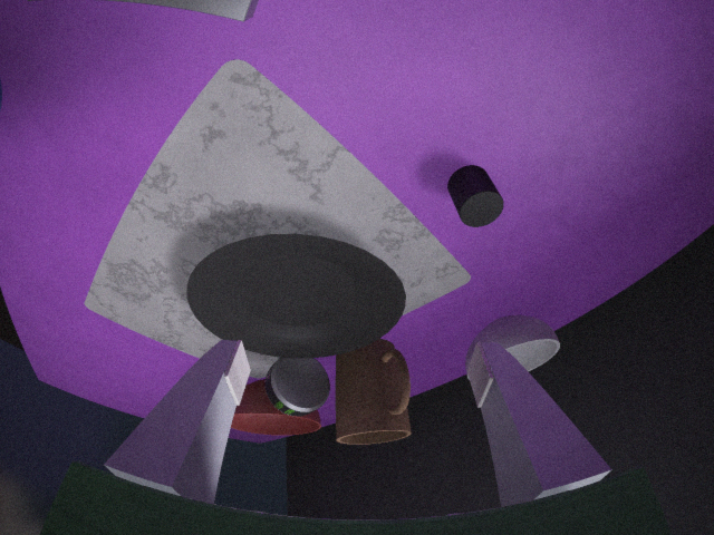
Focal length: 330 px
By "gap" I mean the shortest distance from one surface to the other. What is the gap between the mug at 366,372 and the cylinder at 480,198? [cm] about 19.2 centimeters
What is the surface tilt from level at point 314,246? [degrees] about 27°
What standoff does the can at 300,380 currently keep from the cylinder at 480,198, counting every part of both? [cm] about 29.5 centimeters
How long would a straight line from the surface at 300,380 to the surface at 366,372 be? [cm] about 9.0 centimeters
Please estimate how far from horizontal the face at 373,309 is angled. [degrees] about 27°
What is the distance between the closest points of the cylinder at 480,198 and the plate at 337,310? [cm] about 7.1 centimeters
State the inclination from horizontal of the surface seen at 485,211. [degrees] about 0°
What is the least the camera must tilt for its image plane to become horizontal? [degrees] about 50°
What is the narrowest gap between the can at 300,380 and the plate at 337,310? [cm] about 2.0 centimeters
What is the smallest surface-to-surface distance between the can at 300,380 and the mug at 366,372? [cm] about 1.0 centimeters
